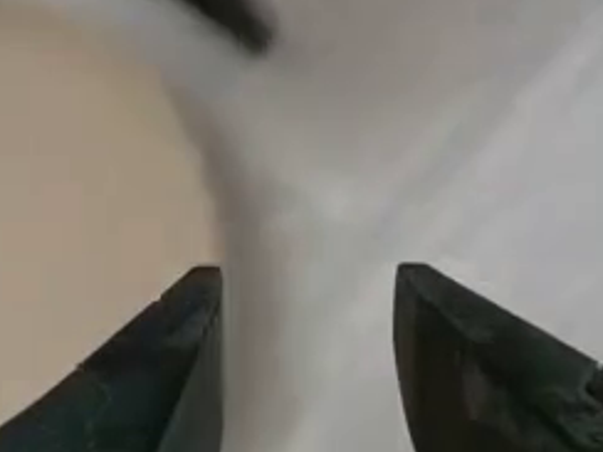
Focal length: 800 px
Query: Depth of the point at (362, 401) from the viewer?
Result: about 229 millimeters
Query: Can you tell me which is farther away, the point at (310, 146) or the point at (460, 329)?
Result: the point at (310, 146)
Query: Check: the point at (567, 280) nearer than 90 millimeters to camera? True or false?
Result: false
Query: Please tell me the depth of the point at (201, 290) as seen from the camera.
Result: about 93 millimeters
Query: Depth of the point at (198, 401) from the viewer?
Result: about 73 millimeters
